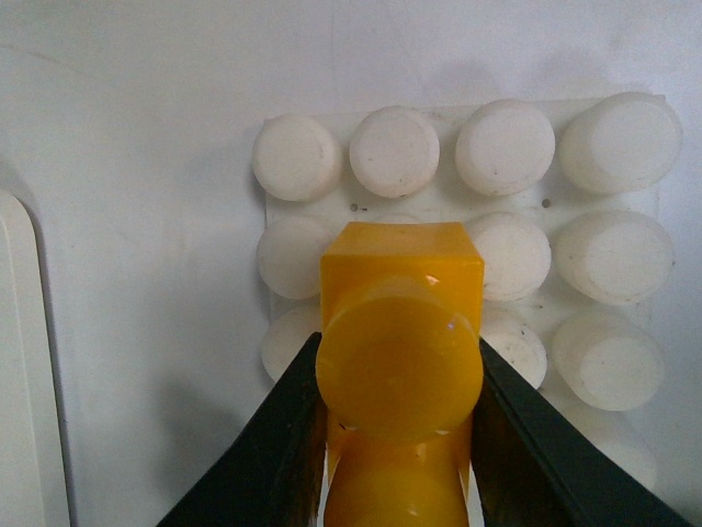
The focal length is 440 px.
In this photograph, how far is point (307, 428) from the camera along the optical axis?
0.226 feet

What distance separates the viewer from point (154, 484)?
19.7 centimetres

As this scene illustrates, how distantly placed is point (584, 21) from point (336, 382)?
136mm

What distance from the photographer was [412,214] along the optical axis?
0.14m

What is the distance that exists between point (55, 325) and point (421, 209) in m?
0.17

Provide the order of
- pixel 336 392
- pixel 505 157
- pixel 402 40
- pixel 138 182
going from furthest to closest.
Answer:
pixel 138 182, pixel 402 40, pixel 505 157, pixel 336 392

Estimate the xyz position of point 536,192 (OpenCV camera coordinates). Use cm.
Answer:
(5.9, -2.5, 13.9)

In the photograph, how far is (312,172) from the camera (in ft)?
0.45

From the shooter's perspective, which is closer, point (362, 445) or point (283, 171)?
point (362, 445)

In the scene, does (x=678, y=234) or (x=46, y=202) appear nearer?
(x=678, y=234)

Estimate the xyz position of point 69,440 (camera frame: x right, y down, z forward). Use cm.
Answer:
(-13.2, 8.0, 20.4)

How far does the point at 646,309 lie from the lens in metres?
0.14

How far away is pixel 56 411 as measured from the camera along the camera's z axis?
0.659 feet

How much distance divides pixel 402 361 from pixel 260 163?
9.3 cm

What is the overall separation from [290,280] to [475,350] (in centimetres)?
8.1

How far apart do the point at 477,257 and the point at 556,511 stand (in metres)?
0.04

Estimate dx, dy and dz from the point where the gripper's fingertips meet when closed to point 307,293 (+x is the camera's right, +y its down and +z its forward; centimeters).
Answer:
(-2.4, -1.1, 4.0)

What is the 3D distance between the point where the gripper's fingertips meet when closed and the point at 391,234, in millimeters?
27

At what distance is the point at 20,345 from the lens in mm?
183

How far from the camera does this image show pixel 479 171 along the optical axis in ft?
0.41

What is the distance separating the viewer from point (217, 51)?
0.517 feet

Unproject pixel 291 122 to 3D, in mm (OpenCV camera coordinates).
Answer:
(-19, -46, 137)

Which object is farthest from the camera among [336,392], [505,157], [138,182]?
[138,182]

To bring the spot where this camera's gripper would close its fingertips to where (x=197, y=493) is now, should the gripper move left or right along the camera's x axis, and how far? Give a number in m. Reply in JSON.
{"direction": "left", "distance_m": 0.031}

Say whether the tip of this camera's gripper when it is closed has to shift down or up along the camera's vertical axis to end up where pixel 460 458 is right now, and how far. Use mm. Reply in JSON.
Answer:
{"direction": "down", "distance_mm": 18}

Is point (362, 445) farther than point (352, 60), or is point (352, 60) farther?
point (352, 60)
